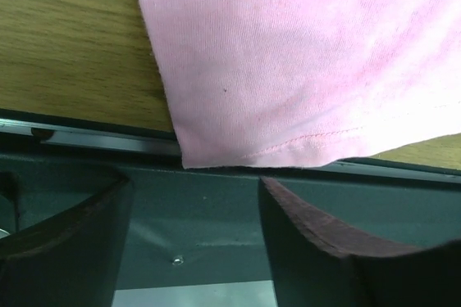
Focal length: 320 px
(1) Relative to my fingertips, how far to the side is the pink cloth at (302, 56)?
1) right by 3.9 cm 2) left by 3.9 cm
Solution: 1
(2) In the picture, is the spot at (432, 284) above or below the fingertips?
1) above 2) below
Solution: 2
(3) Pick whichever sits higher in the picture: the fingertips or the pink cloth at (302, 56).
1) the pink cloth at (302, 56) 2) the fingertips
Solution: 1
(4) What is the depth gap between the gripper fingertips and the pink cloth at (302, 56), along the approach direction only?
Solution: 1.5 cm.
